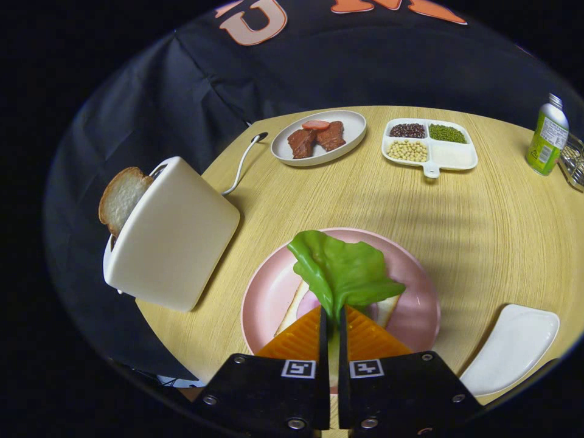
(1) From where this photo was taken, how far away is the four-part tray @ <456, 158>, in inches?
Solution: 8.5 in
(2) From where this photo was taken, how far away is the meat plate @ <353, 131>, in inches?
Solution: 14.6 in
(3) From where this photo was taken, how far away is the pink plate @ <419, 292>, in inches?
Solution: 5.8 in
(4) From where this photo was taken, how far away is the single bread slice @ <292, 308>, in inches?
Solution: 7.6 in
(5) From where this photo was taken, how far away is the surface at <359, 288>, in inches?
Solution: 5.5 in
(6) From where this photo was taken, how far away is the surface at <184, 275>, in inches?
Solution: 10.0 in
